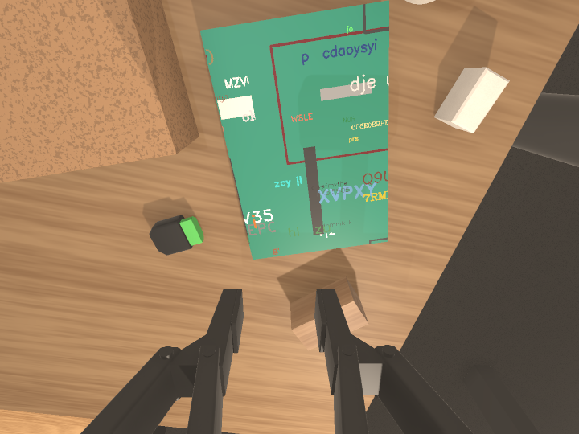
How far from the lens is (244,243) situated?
275mm

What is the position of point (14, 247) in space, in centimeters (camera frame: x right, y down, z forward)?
(-24.8, 2.7, 26.9)

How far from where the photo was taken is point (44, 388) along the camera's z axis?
35.2 centimetres

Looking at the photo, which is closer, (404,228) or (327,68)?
(327,68)

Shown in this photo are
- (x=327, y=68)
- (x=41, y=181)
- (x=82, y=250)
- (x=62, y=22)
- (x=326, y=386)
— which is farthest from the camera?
(x=326, y=386)

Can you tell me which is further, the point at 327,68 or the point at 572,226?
the point at 572,226

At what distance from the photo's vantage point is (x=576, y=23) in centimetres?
20.7

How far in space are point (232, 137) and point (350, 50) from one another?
0.099 meters

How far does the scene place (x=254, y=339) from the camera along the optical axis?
328 mm

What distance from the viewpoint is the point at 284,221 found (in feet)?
0.818

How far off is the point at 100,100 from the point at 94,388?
1.158 ft

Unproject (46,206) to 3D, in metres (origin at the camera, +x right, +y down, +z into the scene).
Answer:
(-0.207, -0.009, 0.253)

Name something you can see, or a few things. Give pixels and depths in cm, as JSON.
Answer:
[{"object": "block", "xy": [307, 308], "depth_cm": 28.7}, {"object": "plug", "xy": [176, 234], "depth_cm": 25.0}, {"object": "box", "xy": [88, 86], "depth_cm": 16.2}, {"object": "book", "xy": [306, 126], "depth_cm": 21.7}]

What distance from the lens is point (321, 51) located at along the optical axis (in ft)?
0.644

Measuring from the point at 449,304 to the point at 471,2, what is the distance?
122.0cm

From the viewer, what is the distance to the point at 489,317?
4.024 feet

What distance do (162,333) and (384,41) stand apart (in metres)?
0.337

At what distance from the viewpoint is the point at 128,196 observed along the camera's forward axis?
0.252 m
